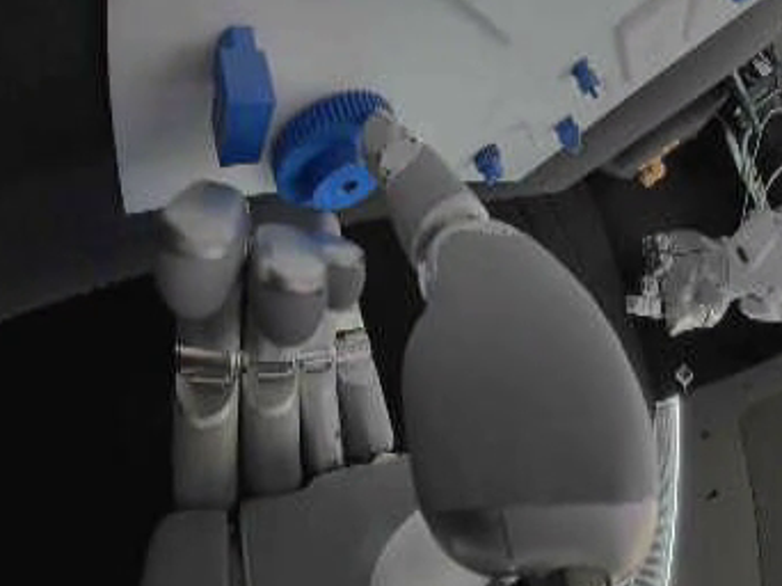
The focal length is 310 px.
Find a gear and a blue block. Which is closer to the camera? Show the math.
Gear: pixel (330, 149), depth: about 11.8 cm
Blue block: pixel (241, 90), depth: about 6.2 cm
Comparison: 6.2 < 11.8
Answer: blue block
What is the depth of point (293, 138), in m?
0.110
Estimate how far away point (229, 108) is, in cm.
6.1
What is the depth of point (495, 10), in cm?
9.5
